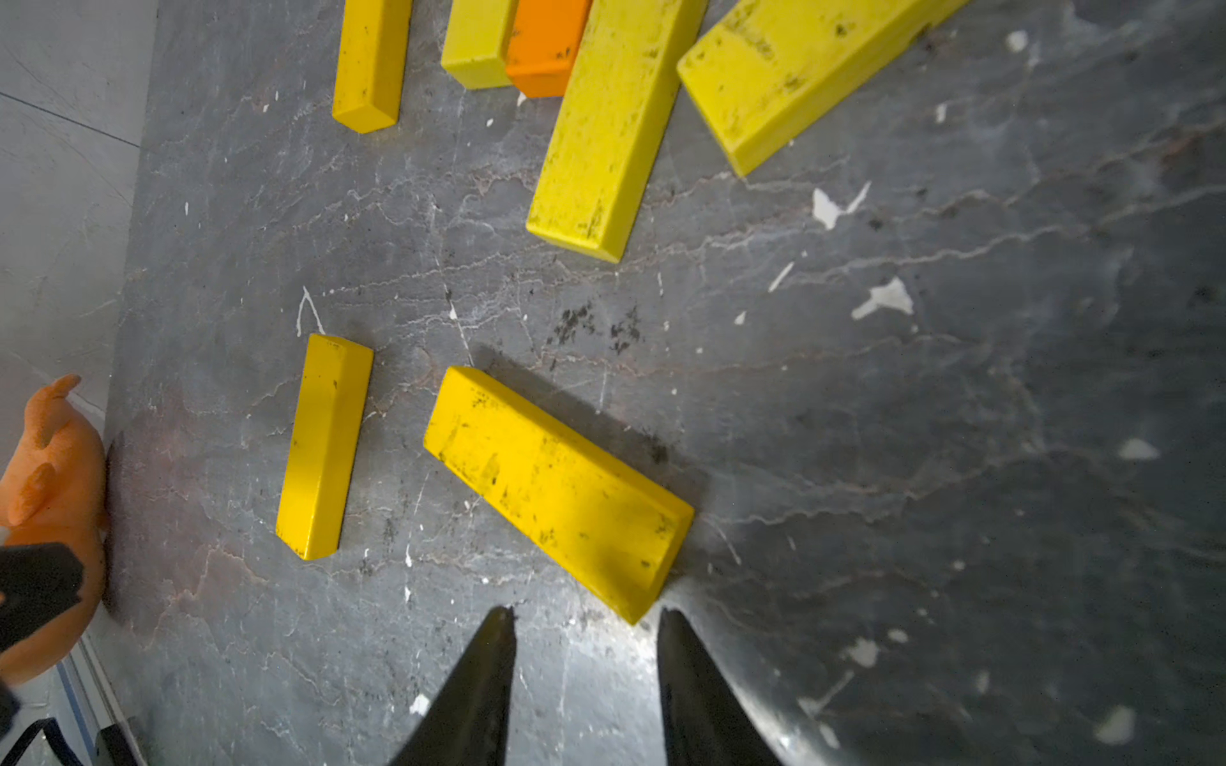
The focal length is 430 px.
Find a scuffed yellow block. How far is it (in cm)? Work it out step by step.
Position in the image: (623, 86)
Endpoints: (563, 101), (663, 132)
Size in the image = sqrt((663 - 563)**2 + (132 - 101)**2) = 105 px
Physical size ~ 3.1 cm
Distance = focal length * physical size / size in the image = 430 * 3.1 / 105 = 12.7 cm
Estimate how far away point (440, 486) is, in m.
0.163
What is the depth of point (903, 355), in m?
0.093
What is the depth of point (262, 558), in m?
0.233
